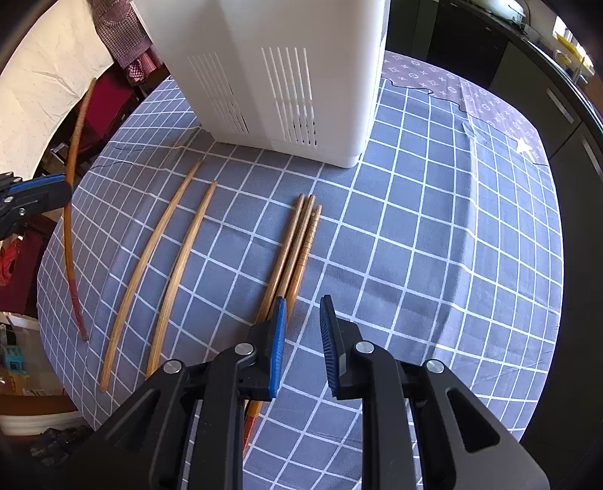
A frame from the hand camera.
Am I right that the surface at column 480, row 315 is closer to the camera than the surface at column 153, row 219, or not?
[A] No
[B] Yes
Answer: [B]
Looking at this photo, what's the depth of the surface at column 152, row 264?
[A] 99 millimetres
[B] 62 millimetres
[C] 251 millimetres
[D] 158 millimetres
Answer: [D]
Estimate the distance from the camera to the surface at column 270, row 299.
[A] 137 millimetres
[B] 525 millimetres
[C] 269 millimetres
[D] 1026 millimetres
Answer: [A]
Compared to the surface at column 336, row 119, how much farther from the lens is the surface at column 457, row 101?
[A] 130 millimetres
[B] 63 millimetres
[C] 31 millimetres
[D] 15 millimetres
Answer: [B]
